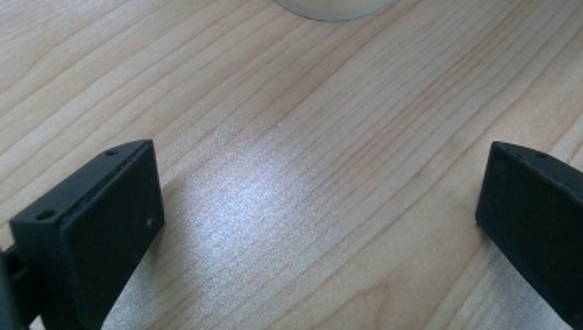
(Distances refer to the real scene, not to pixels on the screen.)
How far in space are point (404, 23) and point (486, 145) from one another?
0.172 feet

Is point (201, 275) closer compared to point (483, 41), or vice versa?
point (201, 275)

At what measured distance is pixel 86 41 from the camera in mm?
124

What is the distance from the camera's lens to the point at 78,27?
0.127 metres

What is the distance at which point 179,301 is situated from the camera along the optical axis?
0.091 m

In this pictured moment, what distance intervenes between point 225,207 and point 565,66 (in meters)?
0.122

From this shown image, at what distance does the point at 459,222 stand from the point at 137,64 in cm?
11.3

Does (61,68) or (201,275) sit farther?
(61,68)

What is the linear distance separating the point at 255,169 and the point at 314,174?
17 mm

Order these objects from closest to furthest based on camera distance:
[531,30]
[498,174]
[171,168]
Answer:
[498,174] < [171,168] < [531,30]

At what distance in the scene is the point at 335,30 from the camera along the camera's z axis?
0.126 metres

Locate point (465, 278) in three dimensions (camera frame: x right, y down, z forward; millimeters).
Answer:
(46, 30, 92)

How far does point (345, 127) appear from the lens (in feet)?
0.361

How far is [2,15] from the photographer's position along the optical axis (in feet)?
0.424

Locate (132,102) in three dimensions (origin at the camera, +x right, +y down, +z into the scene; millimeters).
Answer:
(-51, -20, 114)

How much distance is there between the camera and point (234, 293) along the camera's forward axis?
91mm

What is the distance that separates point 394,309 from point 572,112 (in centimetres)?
8.6

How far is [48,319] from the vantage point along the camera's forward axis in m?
0.062

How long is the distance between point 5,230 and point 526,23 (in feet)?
0.589

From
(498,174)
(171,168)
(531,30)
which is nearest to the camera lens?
(498,174)

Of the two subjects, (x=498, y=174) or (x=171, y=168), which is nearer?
(x=498, y=174)

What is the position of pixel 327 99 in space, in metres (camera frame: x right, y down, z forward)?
(0.012, -0.021, 0.114)

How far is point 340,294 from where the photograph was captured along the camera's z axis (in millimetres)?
91
